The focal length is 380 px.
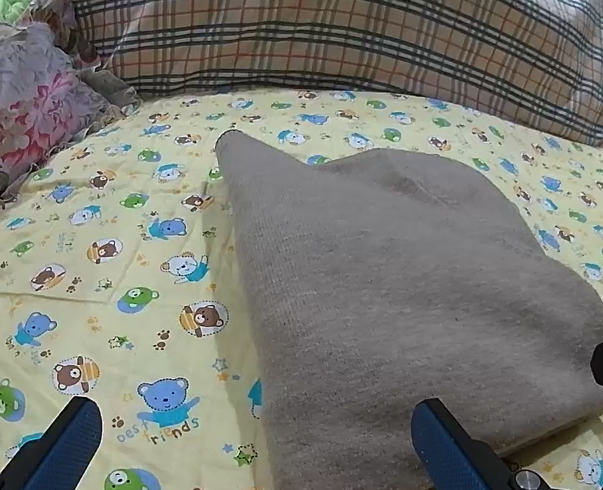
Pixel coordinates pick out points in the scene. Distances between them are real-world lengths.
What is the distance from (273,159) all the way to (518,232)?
0.637ft

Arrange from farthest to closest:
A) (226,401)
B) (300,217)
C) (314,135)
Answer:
(314,135) → (300,217) → (226,401)

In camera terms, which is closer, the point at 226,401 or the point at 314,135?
the point at 226,401

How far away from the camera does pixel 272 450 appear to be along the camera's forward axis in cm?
13.9

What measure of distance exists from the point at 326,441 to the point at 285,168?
203mm

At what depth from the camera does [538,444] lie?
15.7cm

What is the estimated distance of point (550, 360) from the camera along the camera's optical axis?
0.531 feet

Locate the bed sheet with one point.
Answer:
[31,321]

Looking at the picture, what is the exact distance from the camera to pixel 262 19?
1.455 ft

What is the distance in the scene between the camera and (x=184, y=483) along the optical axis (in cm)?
13.8

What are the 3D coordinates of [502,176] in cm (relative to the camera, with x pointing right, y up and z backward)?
(24.5, 8.8, -40.7)

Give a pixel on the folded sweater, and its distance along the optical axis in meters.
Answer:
[392, 303], 0.172 meters

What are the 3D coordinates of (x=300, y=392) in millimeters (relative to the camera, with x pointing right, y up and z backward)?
(0, -58, -142)

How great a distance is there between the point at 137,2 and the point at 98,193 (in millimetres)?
308

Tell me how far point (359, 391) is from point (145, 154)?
341 mm

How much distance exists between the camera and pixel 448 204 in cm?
26.2

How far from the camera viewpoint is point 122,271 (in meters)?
0.250

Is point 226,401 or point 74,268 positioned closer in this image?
point 226,401

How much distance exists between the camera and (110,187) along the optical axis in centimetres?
33.9
